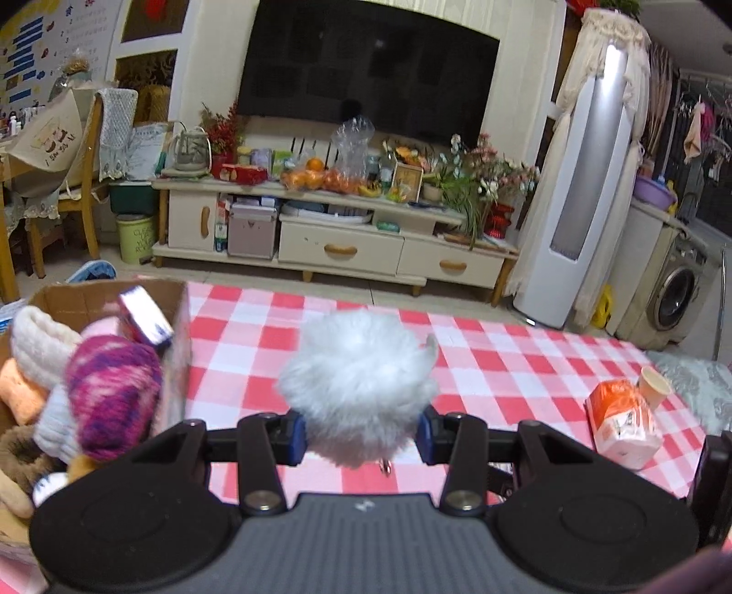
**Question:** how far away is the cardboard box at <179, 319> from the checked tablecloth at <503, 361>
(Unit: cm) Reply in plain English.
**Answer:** The real-world distance between the checked tablecloth at <503, 361> and the cardboard box at <179, 319> is approximately 43.6 cm.

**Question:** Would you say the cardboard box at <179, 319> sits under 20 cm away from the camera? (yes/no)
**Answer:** No.

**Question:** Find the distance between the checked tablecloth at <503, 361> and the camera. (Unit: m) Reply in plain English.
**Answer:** The checked tablecloth at <503, 361> appears at a camera distance of 0.484 m.

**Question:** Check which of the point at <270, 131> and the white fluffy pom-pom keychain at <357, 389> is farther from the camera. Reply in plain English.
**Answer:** Measured from the camera, the farther of the point at <270, 131> and the white fluffy pom-pom keychain at <357, 389> is the point at <270, 131>.

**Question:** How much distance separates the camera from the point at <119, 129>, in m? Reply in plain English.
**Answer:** In camera coordinates, the point at <119, 129> has a depth of 0.994 m.

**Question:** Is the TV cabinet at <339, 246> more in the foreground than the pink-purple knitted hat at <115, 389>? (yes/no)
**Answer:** No.

